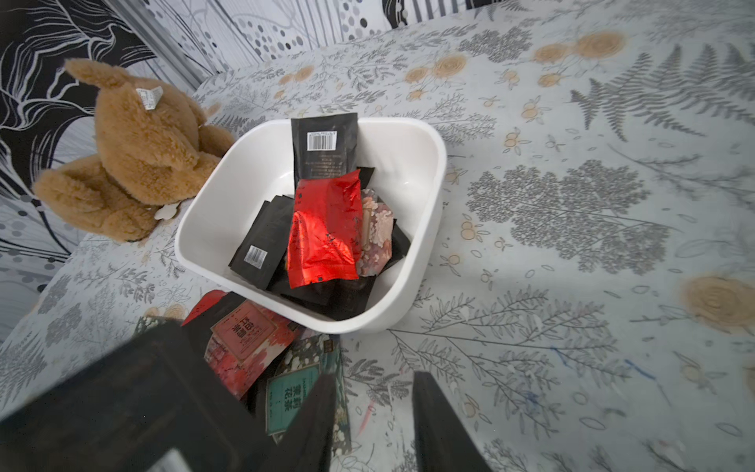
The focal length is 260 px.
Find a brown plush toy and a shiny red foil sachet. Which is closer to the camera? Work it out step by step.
Brown plush toy: pixel (161, 151), depth ≈ 31.8 cm
Shiny red foil sachet: pixel (326, 227), depth ≈ 19.0 cm
Comparison: 19.0 < 31.8
Answer: shiny red foil sachet
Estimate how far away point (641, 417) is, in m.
0.139
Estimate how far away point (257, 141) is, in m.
0.298
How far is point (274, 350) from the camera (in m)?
0.221
